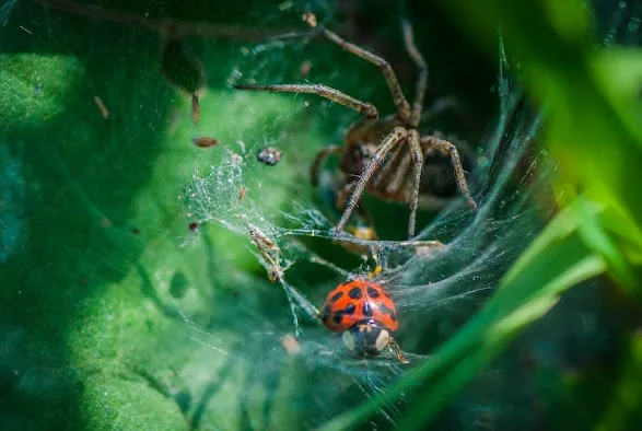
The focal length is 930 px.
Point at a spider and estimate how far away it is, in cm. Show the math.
Pixel: (378, 137)
Opposite edges: (308, 12), (413, 235)
Apparent span = sqrt((413 - 308)^2 + (235 - 12)^2) = 246 px
Physical span ≈ 2.1 cm
Distance = focal length * physical span / apparent span = 930 * 2.1 / 246 = 7.9 cm
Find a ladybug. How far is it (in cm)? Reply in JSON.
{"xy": [362, 317], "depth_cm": 6.8}
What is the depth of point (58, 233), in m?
0.068
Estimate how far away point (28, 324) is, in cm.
6.6
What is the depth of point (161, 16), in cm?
7.4
